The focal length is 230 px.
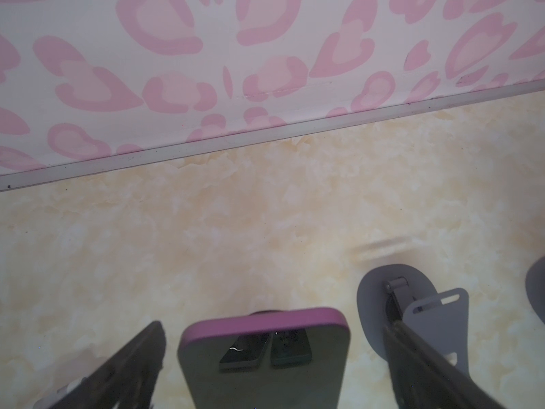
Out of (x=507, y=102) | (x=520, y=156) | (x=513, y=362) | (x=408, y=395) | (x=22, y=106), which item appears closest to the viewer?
(x=408, y=395)

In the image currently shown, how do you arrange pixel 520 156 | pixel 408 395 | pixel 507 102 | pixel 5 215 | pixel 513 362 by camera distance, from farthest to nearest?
1. pixel 507 102
2. pixel 520 156
3. pixel 5 215
4. pixel 513 362
5. pixel 408 395

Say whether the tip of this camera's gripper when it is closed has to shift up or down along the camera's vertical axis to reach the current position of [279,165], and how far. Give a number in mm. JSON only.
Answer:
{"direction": "up", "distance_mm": 95}

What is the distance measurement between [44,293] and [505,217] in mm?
490

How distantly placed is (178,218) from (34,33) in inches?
6.96

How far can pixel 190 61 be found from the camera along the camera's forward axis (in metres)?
0.223

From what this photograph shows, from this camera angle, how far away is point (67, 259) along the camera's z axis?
0.782 feet

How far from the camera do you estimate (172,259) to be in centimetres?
23.8

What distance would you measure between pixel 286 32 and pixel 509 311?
33.0 cm

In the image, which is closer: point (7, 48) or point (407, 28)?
point (7, 48)

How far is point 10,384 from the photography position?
0.199 metres

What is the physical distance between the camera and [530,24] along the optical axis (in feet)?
0.868

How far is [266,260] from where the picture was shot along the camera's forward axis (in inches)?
9.34

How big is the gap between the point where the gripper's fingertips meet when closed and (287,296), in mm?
135

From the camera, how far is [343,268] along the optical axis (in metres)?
0.234

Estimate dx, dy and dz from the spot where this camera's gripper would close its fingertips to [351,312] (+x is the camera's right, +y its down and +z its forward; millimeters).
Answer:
(75, 46, 125)

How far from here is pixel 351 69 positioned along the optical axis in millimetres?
267

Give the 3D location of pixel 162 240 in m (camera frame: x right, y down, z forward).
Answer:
(-0.117, 0.036, 0.245)

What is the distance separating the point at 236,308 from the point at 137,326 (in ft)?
0.303

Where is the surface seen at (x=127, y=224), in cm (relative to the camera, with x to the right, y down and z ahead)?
(-15.7, 2.1, 25.1)

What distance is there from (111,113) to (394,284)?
1.102ft

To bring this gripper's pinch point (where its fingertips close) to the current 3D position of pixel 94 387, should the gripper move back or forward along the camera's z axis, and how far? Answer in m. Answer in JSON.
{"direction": "back", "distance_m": 0.031}

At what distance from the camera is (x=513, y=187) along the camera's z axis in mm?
268

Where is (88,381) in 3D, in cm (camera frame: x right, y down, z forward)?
(-5.2, 4.7, 6.5)

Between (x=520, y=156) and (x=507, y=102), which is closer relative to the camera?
(x=520, y=156)

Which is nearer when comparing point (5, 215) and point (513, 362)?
point (513, 362)

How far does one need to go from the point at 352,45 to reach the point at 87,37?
243 mm
